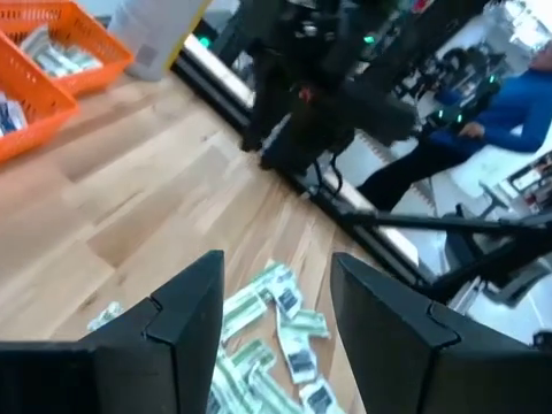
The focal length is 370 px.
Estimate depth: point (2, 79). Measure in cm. approximately 35.5 cm
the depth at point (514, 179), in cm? approximately 444.0 cm
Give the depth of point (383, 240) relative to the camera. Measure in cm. approximately 73.4 cm
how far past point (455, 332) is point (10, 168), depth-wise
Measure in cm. approximately 26.5 cm
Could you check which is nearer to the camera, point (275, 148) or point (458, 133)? point (275, 148)
